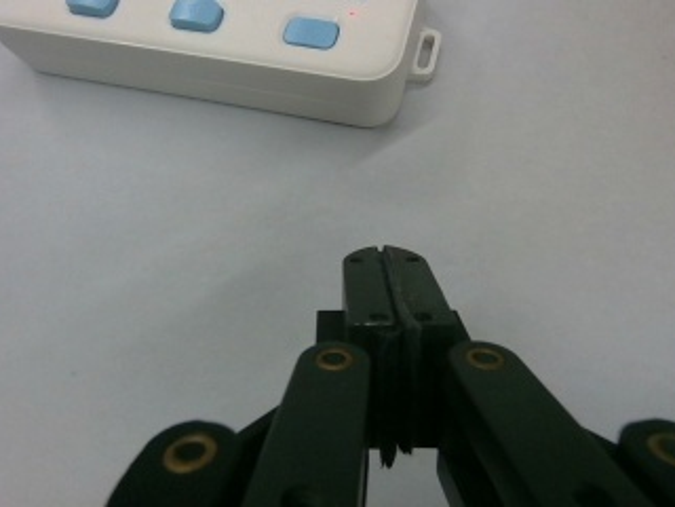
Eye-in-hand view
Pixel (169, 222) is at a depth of 0.171 m.
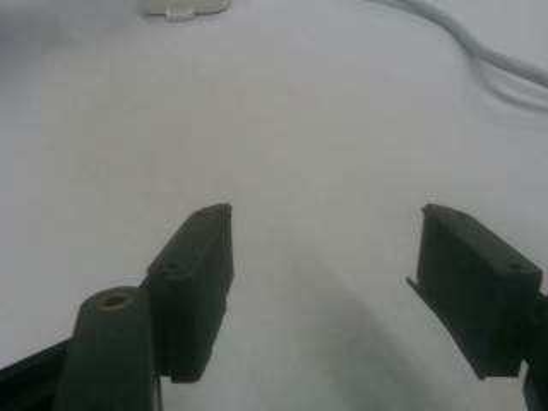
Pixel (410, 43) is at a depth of 0.274 m.
